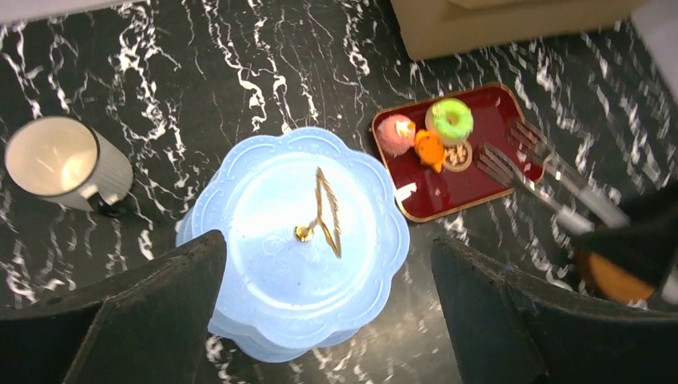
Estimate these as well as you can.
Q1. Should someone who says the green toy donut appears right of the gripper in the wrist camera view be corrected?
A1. No

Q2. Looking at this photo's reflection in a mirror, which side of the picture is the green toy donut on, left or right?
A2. Left

